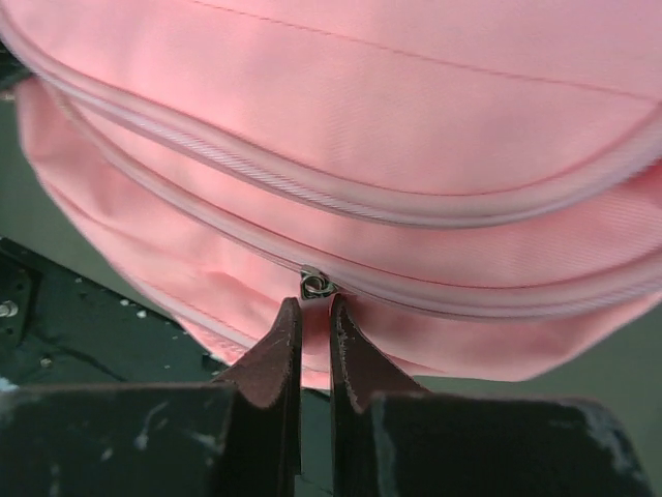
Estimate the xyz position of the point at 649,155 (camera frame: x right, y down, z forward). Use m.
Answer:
(0.078, -0.024, 0.098)

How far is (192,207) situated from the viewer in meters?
0.14

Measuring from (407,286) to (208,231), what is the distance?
7.6 centimetres

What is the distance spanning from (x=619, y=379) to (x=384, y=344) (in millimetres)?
172

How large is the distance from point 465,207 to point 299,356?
0.197ft

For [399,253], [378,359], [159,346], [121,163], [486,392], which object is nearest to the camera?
[378,359]

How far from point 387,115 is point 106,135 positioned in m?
0.11

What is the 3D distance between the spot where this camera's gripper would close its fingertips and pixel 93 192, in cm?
10.5

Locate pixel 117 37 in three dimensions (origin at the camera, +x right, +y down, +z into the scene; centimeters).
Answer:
(-7.3, -7.3, 13.7)

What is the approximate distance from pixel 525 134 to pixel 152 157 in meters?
0.12

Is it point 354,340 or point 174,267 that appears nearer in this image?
point 354,340

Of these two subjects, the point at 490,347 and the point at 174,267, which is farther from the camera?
the point at 174,267

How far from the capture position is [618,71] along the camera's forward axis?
9.8 centimetres

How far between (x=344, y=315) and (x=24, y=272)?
1.043 ft

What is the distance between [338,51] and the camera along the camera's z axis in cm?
11.4

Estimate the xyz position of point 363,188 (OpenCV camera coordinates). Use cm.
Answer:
(0.9, -1.8, 11.6)

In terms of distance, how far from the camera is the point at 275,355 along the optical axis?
93 mm

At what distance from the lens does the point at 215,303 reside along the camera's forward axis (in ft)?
0.54

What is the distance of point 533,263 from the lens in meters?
0.12

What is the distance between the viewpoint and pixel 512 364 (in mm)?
138

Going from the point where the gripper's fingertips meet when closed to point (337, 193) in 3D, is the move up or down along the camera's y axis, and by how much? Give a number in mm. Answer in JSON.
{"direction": "up", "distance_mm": 37}

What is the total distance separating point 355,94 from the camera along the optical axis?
4.47 inches

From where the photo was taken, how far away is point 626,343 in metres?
0.23

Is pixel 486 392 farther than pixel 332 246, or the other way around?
pixel 486 392

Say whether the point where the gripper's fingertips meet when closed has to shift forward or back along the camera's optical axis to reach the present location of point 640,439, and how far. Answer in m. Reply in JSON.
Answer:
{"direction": "forward", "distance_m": 0.081}

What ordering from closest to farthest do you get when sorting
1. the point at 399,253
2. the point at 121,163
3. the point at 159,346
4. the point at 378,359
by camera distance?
the point at 378,359 < the point at 399,253 < the point at 121,163 < the point at 159,346

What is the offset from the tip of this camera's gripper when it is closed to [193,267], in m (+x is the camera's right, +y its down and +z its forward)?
(-0.051, -0.014, 0.014)
